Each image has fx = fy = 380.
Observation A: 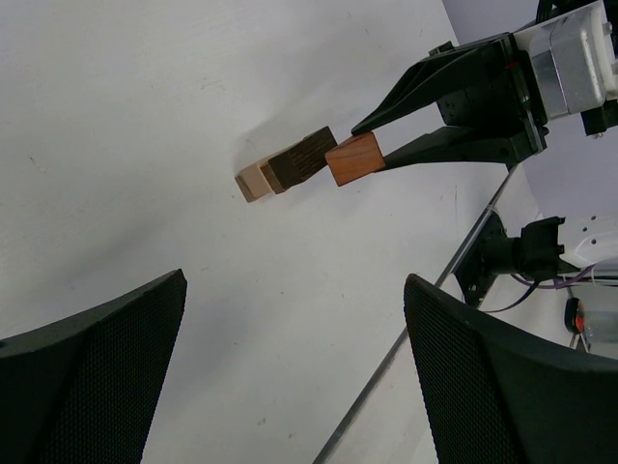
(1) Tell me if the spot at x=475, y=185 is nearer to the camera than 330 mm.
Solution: No.
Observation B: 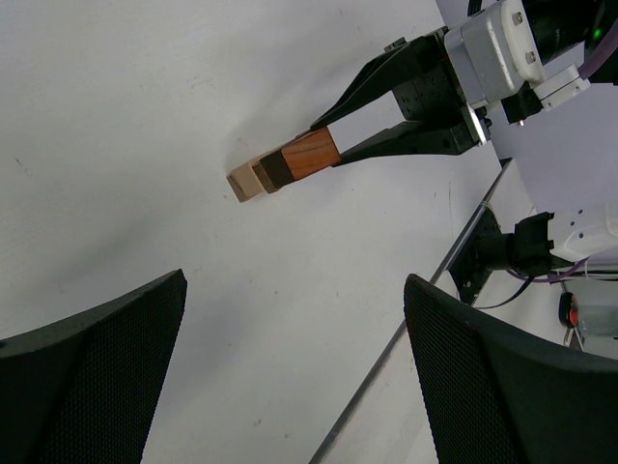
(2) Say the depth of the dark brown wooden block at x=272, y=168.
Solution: I'd estimate 325 mm.
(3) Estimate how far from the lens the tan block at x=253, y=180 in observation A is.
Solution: Close to 362 mm.
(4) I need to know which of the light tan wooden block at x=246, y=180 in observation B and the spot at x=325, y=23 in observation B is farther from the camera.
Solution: The spot at x=325, y=23 in observation B, by depth.
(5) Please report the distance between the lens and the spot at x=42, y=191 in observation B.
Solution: Estimated at 277 mm.
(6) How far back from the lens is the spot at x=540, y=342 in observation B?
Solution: The camera is 83 mm from the spot at x=540, y=342 in observation B.
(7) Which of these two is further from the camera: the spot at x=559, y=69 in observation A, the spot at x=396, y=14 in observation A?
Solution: The spot at x=396, y=14 in observation A is the farther one.
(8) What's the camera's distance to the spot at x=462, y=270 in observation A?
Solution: Somewhere near 619 mm.
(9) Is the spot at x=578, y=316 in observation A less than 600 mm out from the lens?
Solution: No.
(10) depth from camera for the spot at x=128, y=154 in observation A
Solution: Close to 318 mm.
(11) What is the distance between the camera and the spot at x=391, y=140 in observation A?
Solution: Depth: 551 mm.
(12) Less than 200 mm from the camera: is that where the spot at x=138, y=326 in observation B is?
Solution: Yes.
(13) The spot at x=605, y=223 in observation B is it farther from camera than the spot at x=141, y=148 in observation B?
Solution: Yes.
